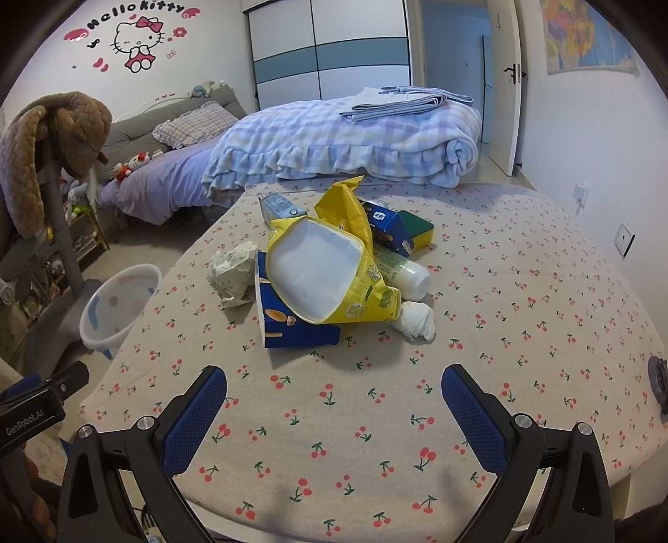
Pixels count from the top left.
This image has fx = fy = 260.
Which one is more in the foreground, the white tissue wad located at (416, 320) or the plaid blanket located at (342, 142)? Answer: the white tissue wad
Compute the depth difference, the white bottle located at (405, 272) minus the cherry-print table located at (376, 418). Round it. Don't use digits. Answer: three inches
For point (352, 81) and the yellow bag located at (326, 272), how much farther from the camera is the first? Round it. Don't use digits. Answer: sixty-three inches
What's nearer the camera in this picture, point (508, 403) or the light blue carton located at (278, 207)? Answer: point (508, 403)
From this vantage point, how far off is the dark blue box located at (386, 228)? Round it. Don't use digits. Answer: nine inches
